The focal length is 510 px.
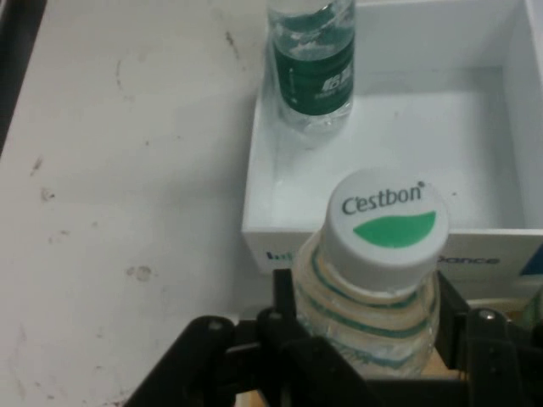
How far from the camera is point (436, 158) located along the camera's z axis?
418mm

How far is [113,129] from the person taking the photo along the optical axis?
487 mm

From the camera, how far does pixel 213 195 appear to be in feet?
1.434

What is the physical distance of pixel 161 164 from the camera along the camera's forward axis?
1.509ft

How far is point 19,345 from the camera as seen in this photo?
1.316ft

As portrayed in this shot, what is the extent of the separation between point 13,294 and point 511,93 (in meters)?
0.435

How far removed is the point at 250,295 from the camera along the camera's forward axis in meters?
0.391

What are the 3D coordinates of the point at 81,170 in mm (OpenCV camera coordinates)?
(-174, -30, 472)

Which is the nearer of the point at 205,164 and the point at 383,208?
the point at 383,208

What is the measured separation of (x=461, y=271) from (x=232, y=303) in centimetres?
16.7

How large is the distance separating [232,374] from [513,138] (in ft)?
1.176

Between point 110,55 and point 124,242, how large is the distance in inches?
8.50

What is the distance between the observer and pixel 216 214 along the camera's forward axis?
42.8 centimetres

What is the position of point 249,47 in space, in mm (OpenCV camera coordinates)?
(-23, -154, 507)

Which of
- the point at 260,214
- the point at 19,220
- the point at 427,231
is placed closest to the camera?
the point at 427,231

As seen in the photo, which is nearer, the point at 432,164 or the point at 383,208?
the point at 383,208

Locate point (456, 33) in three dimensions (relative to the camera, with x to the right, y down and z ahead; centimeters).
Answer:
(15.0, -13.8, 42.1)

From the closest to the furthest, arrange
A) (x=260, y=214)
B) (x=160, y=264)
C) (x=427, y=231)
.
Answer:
(x=427, y=231)
(x=260, y=214)
(x=160, y=264)

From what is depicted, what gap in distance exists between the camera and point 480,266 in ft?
1.128

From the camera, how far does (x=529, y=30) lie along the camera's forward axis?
376mm

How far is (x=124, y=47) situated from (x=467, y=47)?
1.092ft

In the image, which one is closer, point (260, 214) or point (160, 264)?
point (260, 214)

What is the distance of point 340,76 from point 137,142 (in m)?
0.203
